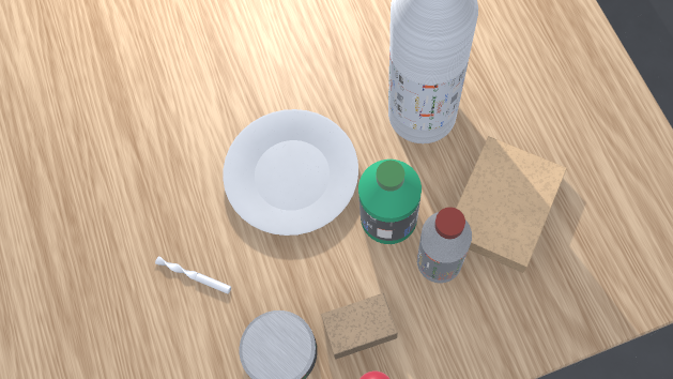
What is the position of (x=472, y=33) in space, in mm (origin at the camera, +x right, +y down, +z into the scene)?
(137, -157, 755)

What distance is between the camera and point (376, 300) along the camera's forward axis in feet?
2.792

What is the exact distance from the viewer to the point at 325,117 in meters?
0.954

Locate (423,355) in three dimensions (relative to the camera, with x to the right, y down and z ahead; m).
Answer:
(0.099, 0.190, 0.861)

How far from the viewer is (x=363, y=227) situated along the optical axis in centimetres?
91.4

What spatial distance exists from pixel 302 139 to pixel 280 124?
0.033 metres

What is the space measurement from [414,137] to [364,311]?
0.232 meters

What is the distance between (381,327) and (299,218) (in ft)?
0.555

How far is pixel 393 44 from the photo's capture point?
0.788 metres

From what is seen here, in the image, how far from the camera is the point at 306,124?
0.958m

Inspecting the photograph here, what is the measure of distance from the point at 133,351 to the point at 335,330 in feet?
0.784

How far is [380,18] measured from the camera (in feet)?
3.358

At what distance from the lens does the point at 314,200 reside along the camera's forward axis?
0.931 metres

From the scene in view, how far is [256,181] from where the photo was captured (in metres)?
0.944

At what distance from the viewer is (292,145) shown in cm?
95.9

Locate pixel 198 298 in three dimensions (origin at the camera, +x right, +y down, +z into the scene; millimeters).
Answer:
(-163, 128, 900)
